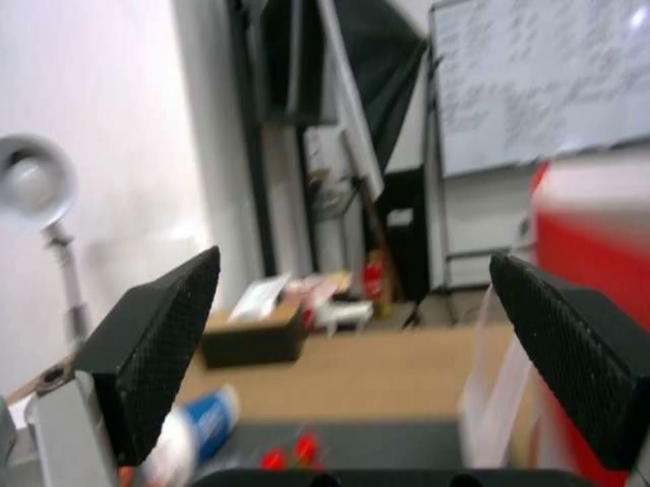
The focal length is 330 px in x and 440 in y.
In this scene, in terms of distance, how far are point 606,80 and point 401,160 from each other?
1316mm

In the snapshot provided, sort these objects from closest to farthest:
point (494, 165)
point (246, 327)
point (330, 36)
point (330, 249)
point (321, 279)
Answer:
point (246, 327)
point (330, 36)
point (321, 279)
point (330, 249)
point (494, 165)

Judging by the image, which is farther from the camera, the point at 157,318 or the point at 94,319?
the point at 94,319

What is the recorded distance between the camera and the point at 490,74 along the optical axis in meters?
2.192

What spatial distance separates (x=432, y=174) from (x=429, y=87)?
0.517 meters

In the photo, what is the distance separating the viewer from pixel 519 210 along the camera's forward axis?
2509mm

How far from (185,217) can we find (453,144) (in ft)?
6.799

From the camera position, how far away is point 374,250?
2.786 meters

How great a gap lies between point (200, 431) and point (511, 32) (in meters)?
2.462

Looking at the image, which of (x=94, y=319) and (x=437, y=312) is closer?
(x=94, y=319)

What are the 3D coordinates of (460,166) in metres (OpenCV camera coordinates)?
(0.958, -0.438, 2.388)

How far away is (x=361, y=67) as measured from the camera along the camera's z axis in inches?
46.00

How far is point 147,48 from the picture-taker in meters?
0.728

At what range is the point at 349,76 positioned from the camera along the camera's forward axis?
1.142 metres

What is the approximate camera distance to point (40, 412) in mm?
65

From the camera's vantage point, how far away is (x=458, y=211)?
2.632 meters

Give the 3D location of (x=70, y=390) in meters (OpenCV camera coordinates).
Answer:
(-0.054, 0.023, 0.069)

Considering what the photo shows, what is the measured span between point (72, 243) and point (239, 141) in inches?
19.07

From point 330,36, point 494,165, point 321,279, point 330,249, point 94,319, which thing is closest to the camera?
point 94,319

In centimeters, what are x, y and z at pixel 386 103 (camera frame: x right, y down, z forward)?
(21.8, -39.9, 121.6)

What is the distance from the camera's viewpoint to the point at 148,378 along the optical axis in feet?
0.275

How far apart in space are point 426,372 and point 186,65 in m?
0.716
